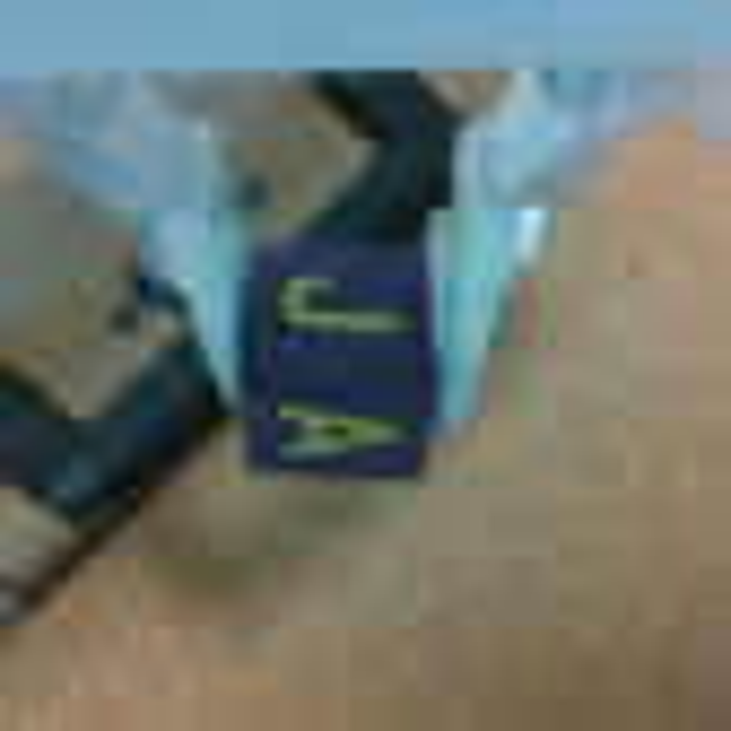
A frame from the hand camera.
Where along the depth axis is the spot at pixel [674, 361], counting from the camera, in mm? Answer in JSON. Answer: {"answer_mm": 462}
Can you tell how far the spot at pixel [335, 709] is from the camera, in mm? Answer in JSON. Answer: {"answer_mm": 420}
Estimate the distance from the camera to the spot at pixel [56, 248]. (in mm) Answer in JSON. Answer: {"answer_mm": 340}
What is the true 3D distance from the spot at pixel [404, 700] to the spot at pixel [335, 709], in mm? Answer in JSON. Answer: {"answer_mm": 32}
